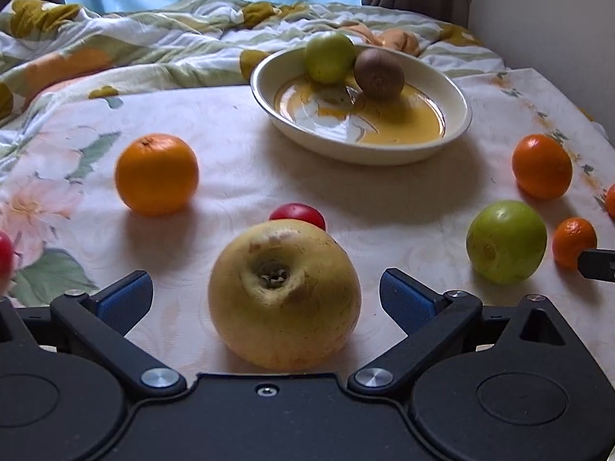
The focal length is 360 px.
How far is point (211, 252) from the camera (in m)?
0.22
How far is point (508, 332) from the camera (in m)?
0.07
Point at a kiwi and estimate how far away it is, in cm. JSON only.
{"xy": [378, 74], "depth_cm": 31.1}
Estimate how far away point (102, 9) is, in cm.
134.9
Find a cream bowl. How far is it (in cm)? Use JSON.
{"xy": [281, 67], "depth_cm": 35.0}
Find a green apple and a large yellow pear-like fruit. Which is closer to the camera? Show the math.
Green apple: pixel (508, 234), depth ≈ 17.0 cm
Large yellow pear-like fruit: pixel (284, 291), depth ≈ 13.8 cm
Compare the depths: 13.8 < 17.0
Closer to the camera: large yellow pear-like fruit
